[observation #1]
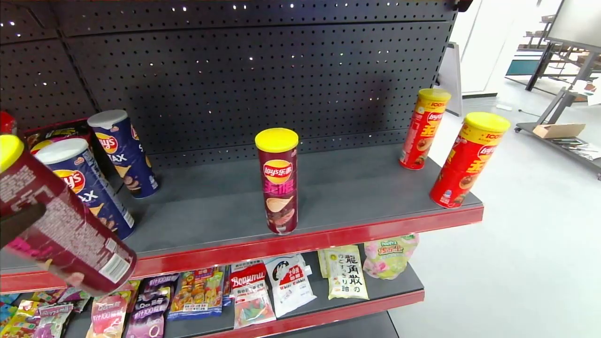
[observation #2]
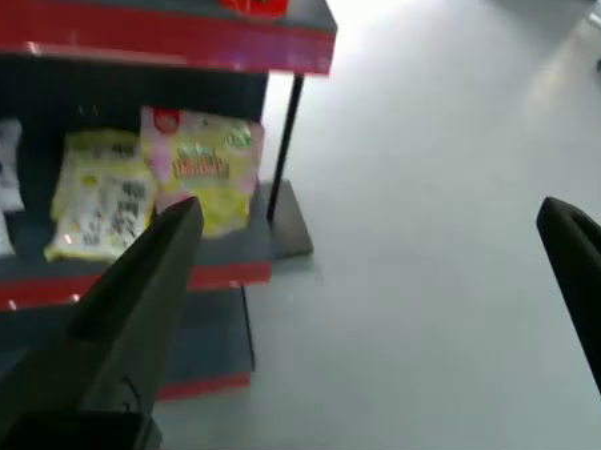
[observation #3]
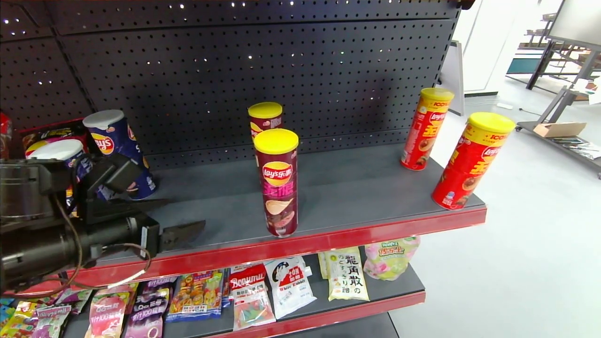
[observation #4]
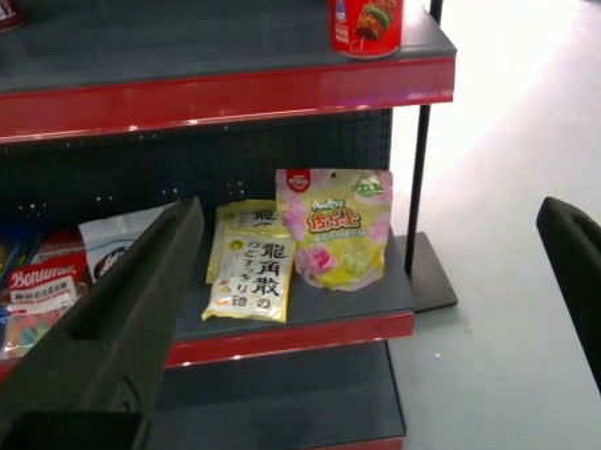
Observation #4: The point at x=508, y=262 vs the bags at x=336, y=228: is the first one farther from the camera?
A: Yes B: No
A
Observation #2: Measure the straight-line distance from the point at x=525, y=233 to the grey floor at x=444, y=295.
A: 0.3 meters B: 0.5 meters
B
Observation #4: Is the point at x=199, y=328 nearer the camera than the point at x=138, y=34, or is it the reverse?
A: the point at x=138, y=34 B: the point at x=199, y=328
A
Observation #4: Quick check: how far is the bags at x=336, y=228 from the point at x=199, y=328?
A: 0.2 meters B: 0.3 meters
B
